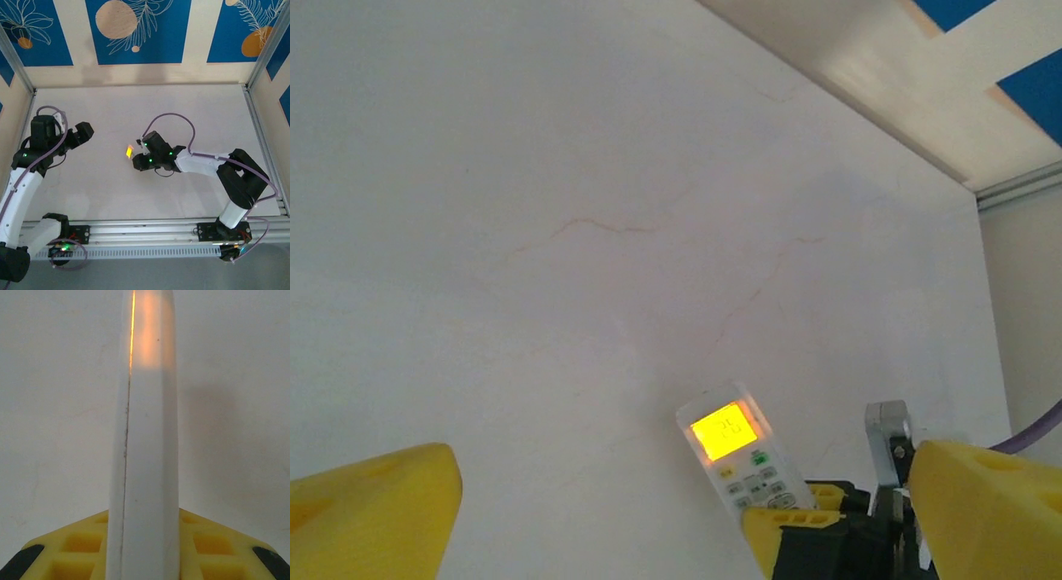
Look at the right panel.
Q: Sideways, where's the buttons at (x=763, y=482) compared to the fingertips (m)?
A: Around 0.054 meters right.
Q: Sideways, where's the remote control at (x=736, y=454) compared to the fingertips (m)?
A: Around 0.037 meters right.
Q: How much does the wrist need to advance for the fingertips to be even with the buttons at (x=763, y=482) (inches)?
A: Approx. 6.1 inches.
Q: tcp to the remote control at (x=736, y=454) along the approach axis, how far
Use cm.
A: 16.6 centimeters in the pointing direction.
